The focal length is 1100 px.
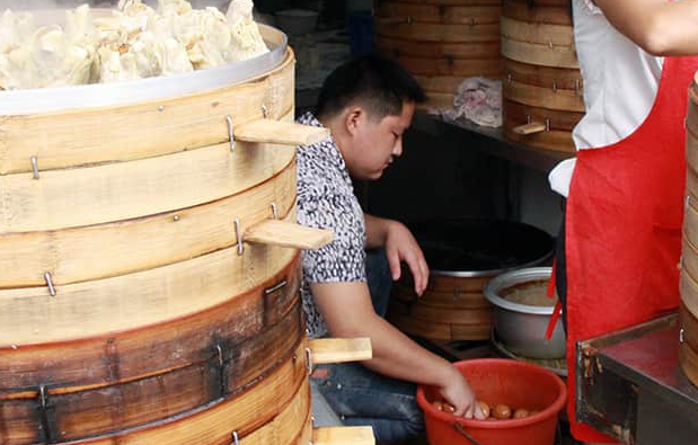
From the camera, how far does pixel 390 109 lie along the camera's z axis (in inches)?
139

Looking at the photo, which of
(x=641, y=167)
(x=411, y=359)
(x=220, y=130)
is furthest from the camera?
(x=411, y=359)

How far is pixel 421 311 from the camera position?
4.76 m

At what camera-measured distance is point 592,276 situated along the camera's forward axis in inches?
105

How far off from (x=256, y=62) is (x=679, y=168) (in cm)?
128

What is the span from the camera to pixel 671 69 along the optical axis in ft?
8.16

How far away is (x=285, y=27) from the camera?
250 inches

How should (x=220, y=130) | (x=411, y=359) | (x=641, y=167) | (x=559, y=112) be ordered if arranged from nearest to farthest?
(x=220, y=130), (x=641, y=167), (x=411, y=359), (x=559, y=112)

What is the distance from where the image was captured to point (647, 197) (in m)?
2.57

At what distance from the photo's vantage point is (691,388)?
2.19 metres

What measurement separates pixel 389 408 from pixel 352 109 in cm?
106

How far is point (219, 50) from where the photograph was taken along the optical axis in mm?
1869

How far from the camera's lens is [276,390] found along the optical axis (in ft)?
5.96

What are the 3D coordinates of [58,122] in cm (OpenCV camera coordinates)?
(-38, -13, 144)

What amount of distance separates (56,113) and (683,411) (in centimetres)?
144

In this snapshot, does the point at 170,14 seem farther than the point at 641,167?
No

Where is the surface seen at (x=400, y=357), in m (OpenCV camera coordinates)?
(0.16, 0.42, 3.43)

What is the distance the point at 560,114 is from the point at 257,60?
257 cm

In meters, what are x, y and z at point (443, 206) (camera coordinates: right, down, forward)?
(0.50, -0.08, 5.82)

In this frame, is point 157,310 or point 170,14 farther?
point 170,14

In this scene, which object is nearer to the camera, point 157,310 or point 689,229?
point 157,310

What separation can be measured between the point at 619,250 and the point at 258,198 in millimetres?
1231

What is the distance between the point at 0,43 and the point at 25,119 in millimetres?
546
